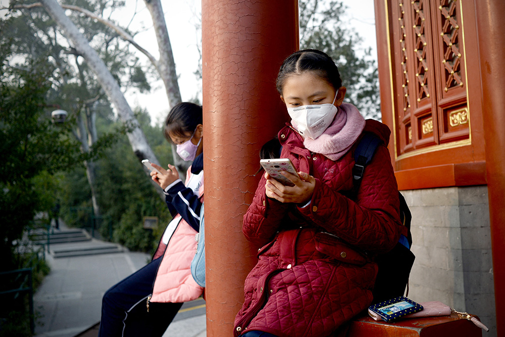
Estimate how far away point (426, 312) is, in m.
1.40
